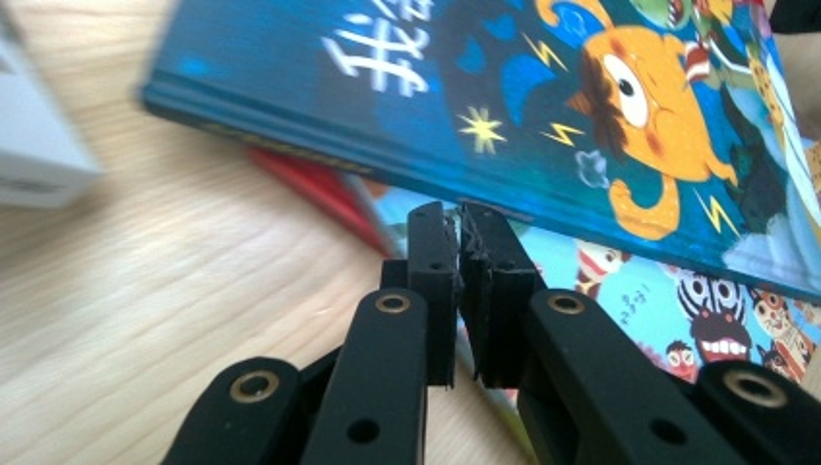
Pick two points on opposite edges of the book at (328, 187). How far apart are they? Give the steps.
Physical size ≈ 1.2 cm
Edge pixels: (316, 205), (337, 175)
Size in pixels = √((337 - 316)² + (205 - 175)²) = 37 px
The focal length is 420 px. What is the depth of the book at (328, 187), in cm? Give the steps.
Distance from the camera = focal length · physical size / size in pixels = 420 · 1.2 / 37 = 13.6 cm
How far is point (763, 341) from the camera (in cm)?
18.1
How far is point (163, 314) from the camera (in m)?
0.119
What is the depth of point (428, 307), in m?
0.080
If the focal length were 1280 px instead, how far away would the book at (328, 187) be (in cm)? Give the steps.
Distance from the camera = focal length · physical size / size in pixels = 1280 · 1.2 / 37 = 41.5 cm
